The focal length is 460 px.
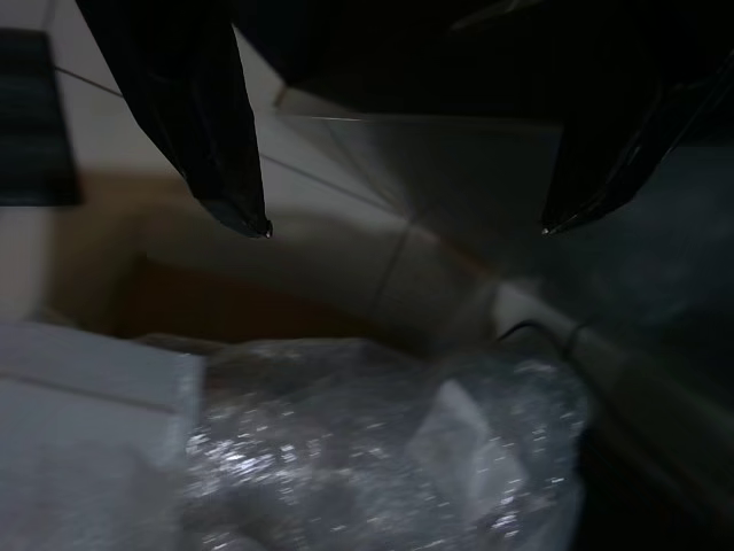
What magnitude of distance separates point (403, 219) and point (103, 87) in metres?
0.485

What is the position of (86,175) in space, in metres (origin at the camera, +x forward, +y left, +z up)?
(0.587, 0.371, 0.147)

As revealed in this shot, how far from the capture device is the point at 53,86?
534mm

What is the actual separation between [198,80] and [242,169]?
0.022 metres

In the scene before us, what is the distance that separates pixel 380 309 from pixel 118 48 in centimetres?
78.7

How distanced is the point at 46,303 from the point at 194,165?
2.194 ft

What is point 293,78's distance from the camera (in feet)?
2.102

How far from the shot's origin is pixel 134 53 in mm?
62

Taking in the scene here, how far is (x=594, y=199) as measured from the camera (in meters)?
0.092

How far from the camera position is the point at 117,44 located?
62 millimetres

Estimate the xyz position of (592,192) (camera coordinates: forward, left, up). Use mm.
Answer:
(92, -45, 19)

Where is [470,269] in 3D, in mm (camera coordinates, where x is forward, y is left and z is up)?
(876, -191, 35)

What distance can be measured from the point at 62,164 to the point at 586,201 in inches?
25.42

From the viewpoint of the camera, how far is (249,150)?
0.093 meters

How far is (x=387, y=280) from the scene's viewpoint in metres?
0.837

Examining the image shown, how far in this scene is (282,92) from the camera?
64.4 centimetres

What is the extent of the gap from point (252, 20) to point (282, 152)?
0.174 meters

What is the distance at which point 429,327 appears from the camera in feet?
2.879
